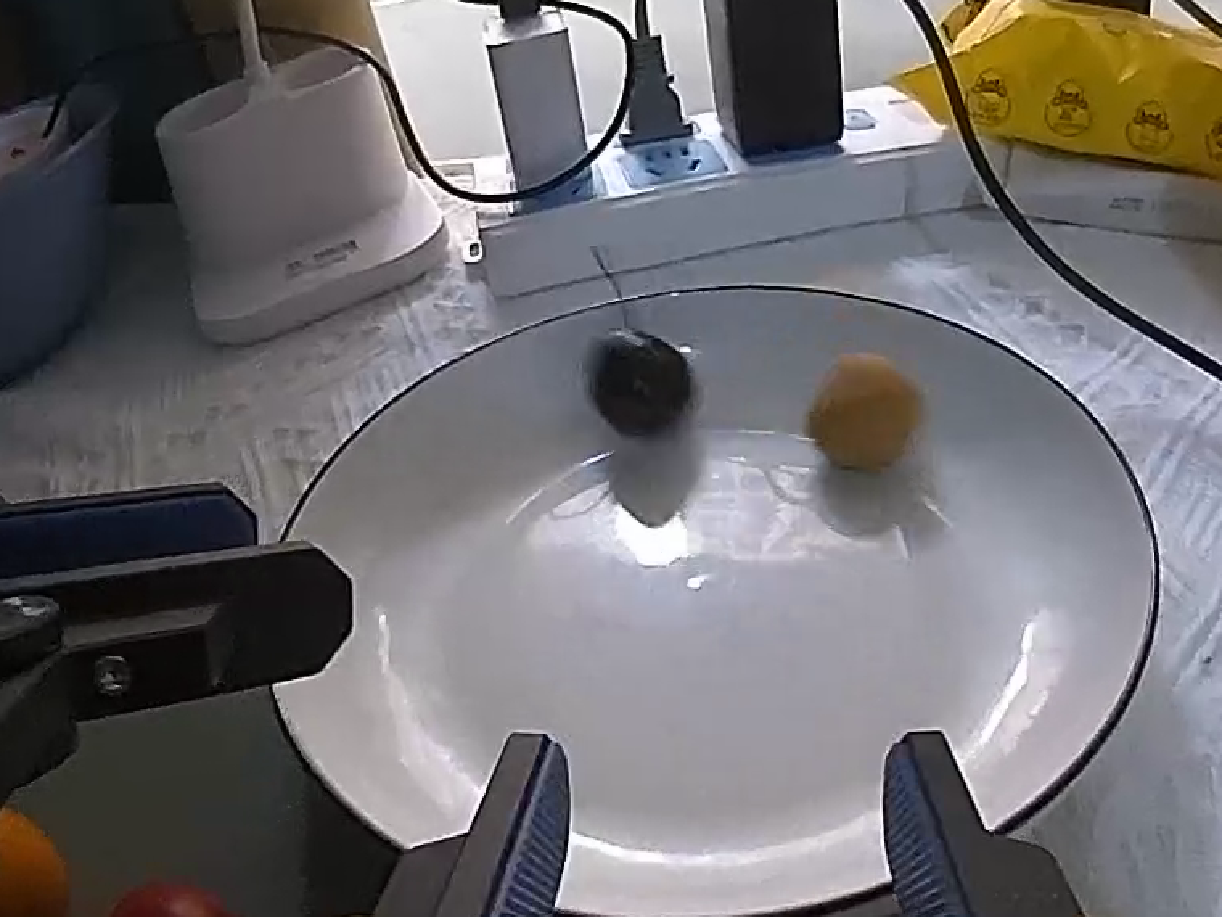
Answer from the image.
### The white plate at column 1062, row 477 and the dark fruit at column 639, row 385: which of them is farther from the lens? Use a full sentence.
Of the white plate at column 1062, row 477 and the dark fruit at column 639, row 385, the one sitting further away is the dark fruit.

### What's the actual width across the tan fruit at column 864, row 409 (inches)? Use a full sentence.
Side to side, the width of the tan fruit at column 864, row 409 is about 1.0 in.

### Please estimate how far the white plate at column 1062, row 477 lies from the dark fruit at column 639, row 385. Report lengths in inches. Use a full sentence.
The Euclidean distance from the white plate at column 1062, row 477 to the dark fruit at column 639, row 385 measures 4.0 in.

